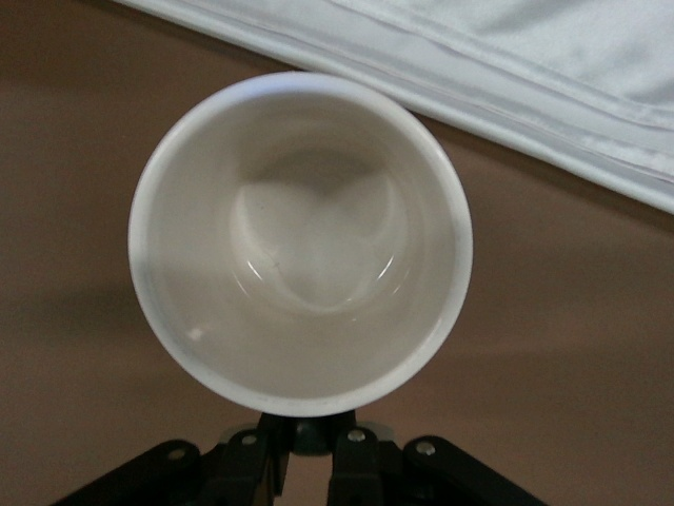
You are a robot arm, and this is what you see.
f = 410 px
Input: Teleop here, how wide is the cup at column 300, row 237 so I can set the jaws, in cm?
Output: 9.9 cm
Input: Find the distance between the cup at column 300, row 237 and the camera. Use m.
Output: 0.186 m
